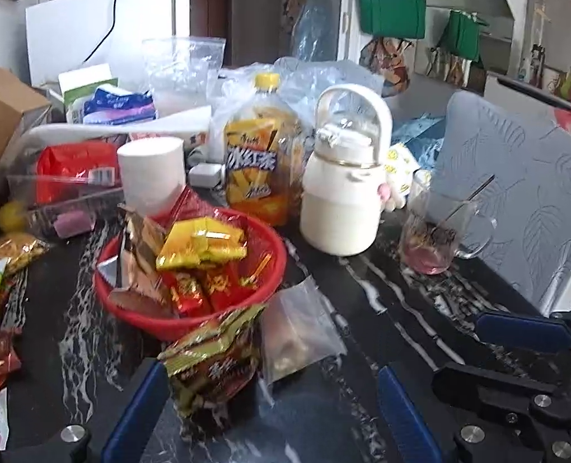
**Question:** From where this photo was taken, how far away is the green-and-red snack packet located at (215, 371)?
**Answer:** 198 millimetres

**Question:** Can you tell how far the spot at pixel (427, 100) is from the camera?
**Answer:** 2056 millimetres

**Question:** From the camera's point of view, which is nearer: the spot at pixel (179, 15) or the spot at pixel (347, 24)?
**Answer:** the spot at pixel (179, 15)

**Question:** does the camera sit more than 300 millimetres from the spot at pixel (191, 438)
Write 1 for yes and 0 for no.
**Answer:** 0

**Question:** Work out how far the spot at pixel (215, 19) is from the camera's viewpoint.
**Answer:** 3308 millimetres

